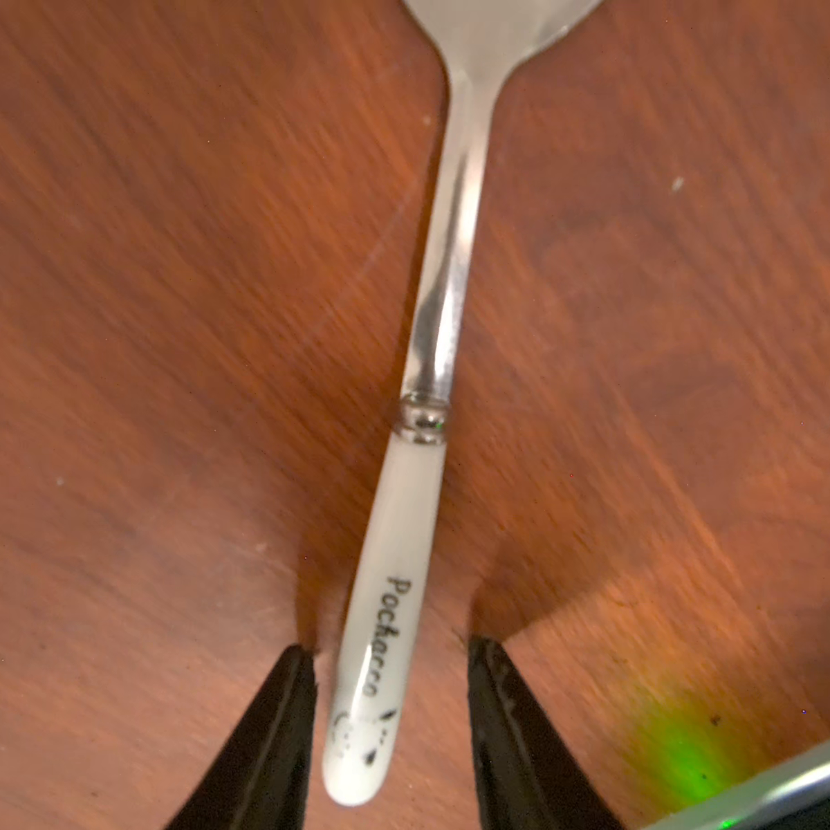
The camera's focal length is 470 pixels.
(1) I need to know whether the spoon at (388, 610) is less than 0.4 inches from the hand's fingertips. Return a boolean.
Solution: false
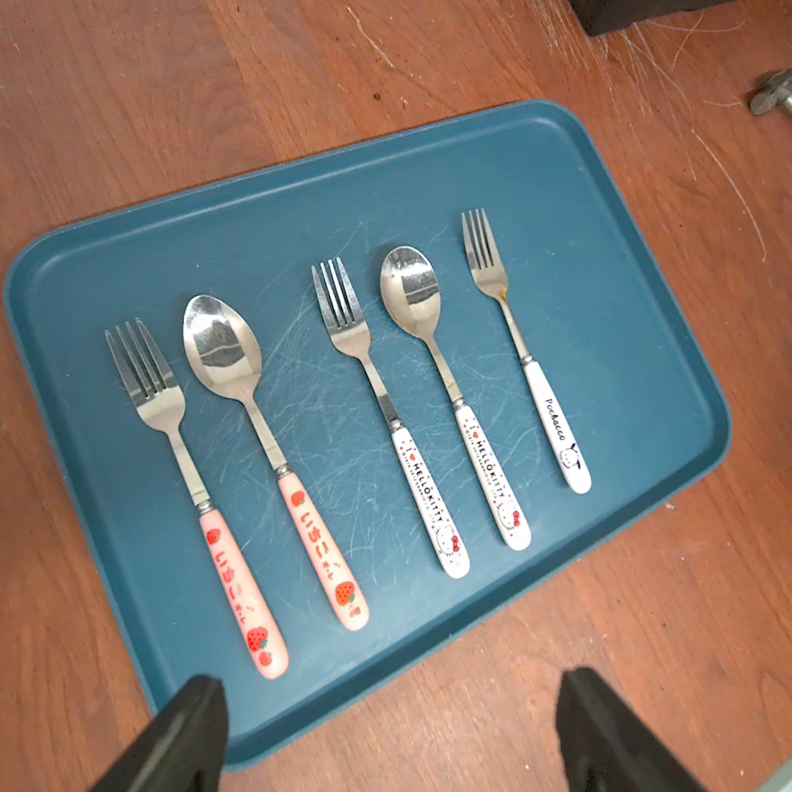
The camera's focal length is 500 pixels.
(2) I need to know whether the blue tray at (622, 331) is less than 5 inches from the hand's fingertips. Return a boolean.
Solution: false
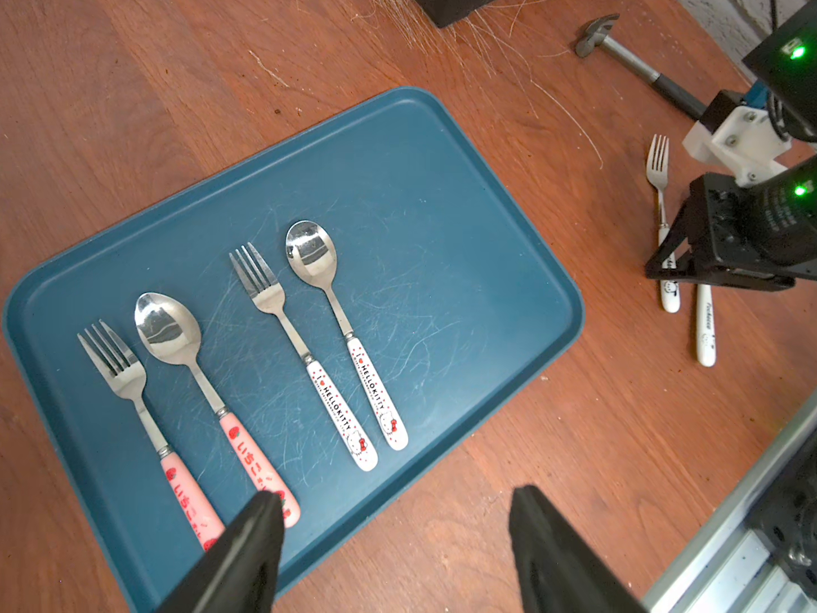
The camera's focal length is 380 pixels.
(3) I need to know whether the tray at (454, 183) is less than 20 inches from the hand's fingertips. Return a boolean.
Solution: true
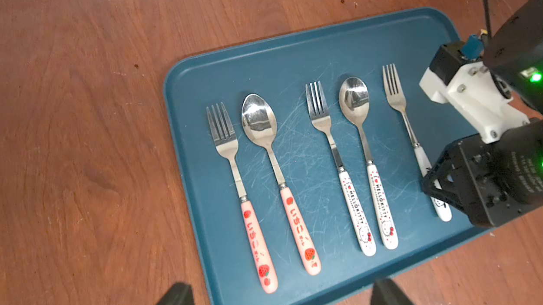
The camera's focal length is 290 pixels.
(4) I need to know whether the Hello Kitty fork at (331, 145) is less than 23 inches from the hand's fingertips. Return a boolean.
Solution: true
